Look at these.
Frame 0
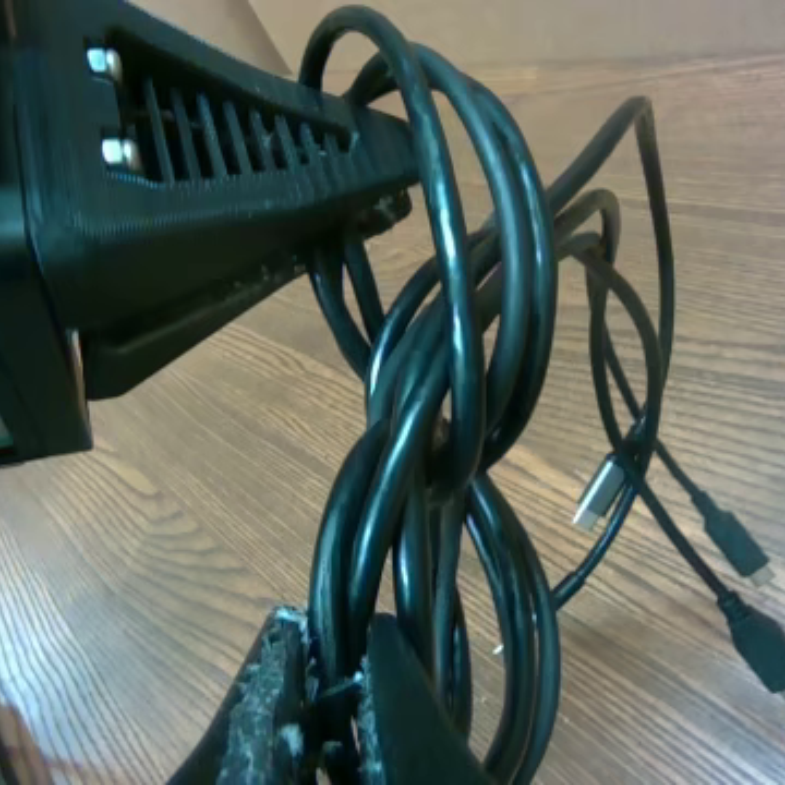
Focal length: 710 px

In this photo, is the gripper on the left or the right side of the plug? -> left
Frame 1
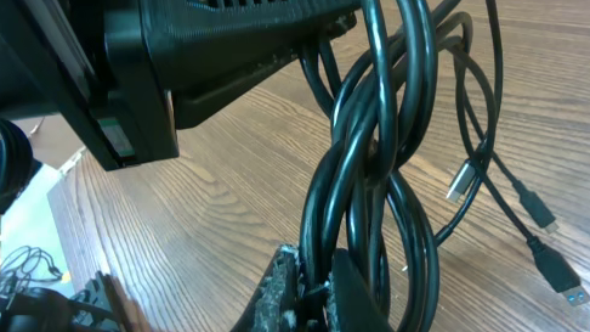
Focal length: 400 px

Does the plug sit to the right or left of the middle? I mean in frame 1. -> right
